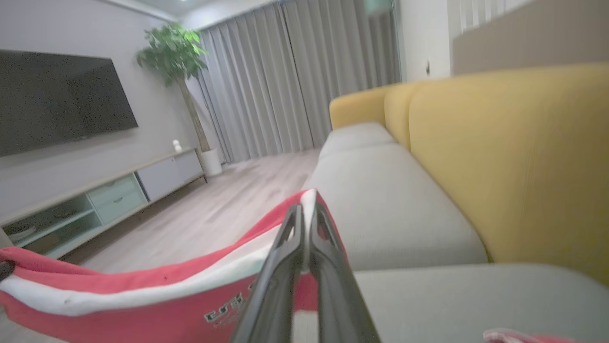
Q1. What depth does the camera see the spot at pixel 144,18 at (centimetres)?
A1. 299.3 cm.

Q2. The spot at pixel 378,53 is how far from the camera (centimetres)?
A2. 331.6 cm.

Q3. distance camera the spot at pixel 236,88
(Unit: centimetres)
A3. 379.6 cm.

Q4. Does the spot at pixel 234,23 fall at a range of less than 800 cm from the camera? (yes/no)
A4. Yes.

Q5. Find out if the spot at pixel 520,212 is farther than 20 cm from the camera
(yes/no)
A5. Yes.

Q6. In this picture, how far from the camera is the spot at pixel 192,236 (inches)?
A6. 66.7 in.

